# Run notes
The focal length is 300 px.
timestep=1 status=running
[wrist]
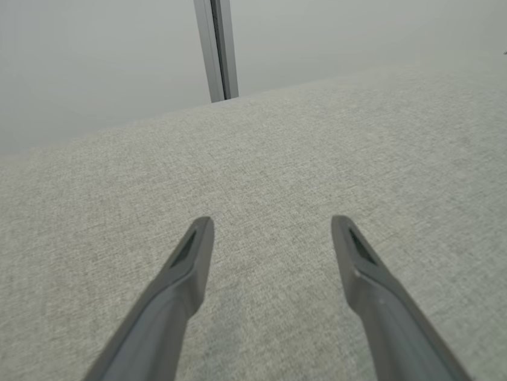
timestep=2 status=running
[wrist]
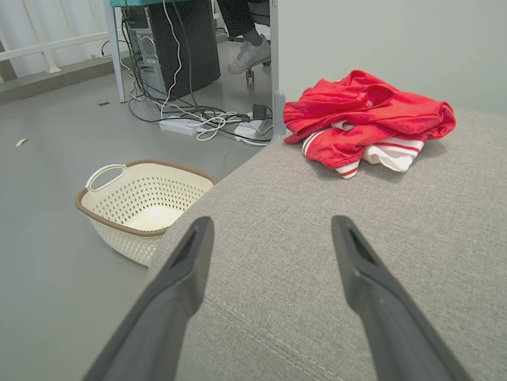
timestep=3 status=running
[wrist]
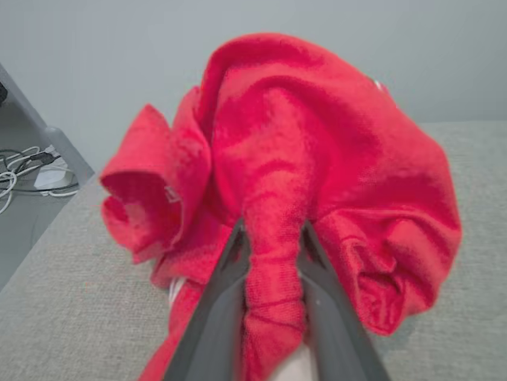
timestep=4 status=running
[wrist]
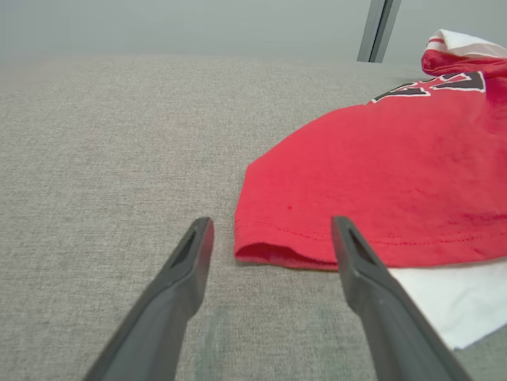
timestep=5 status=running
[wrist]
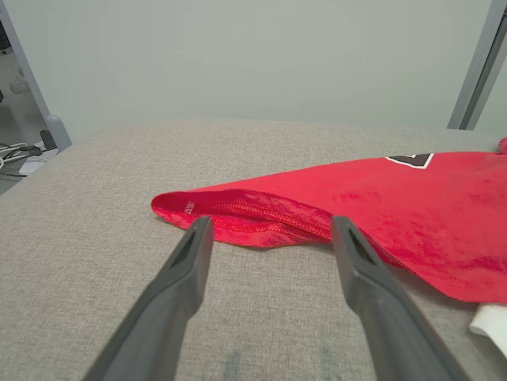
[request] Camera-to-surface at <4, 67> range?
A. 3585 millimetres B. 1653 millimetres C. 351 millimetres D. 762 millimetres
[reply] B
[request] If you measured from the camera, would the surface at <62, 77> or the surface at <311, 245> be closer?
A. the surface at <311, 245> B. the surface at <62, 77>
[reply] A
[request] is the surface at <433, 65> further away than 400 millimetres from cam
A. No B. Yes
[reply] B
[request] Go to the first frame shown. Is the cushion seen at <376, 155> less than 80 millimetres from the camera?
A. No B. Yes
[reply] A
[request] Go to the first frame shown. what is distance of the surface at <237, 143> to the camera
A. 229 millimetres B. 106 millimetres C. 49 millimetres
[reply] A
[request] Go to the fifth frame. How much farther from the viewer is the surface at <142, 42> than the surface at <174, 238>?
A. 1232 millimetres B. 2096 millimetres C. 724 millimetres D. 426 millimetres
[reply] D
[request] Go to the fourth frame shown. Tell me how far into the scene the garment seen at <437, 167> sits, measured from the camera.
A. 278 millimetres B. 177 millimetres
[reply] B
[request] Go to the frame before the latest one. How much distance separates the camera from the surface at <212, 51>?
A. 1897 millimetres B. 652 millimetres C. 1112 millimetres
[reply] B
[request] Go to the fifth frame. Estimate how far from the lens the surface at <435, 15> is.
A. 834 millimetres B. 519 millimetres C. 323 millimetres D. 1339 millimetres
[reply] B
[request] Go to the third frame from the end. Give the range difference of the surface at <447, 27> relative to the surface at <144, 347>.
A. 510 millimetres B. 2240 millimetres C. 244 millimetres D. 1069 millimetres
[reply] C
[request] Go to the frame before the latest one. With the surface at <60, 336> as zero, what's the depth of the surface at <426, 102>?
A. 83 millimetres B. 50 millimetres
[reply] A
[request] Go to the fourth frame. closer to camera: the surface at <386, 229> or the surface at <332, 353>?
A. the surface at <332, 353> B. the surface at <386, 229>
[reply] A
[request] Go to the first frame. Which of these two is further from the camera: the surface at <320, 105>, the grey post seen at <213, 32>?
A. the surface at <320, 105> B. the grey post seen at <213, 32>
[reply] B
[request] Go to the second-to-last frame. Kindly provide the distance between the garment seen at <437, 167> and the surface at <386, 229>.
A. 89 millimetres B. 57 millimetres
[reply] B
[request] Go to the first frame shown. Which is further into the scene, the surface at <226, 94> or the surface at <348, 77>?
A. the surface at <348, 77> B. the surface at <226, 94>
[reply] B
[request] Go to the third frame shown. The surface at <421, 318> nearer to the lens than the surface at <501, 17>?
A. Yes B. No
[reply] A
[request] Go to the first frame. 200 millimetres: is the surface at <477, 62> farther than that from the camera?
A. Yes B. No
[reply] A
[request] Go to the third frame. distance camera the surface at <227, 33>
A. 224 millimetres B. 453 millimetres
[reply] B
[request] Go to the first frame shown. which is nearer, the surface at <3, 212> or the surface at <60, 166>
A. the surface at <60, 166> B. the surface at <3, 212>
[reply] B
